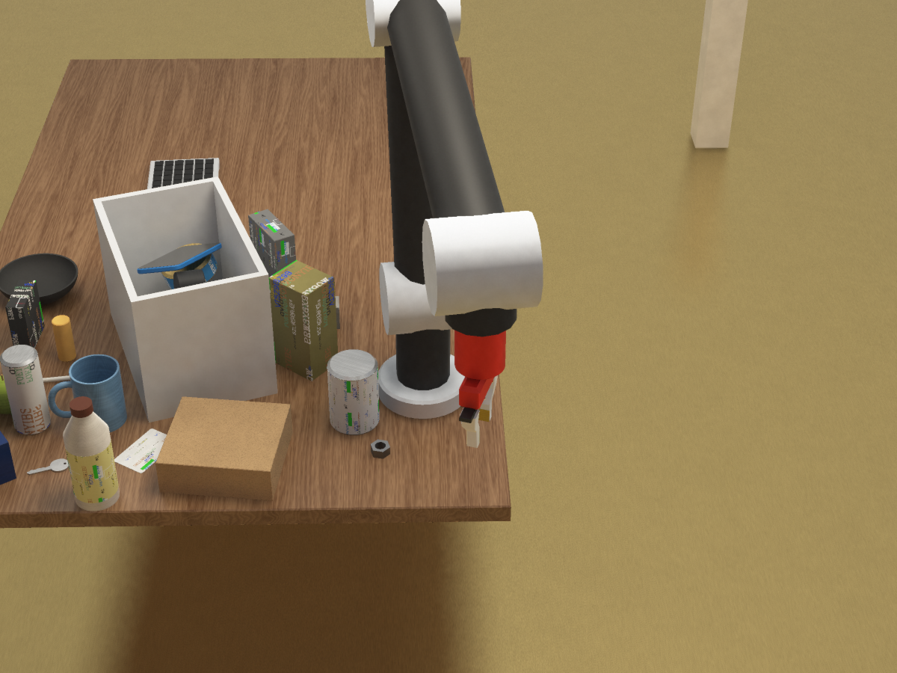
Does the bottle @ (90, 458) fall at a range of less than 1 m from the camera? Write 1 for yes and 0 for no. 0
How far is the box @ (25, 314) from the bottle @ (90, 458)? about 0.40 m
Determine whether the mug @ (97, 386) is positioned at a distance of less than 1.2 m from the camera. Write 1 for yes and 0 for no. 0
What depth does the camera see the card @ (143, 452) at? about 2.15 m
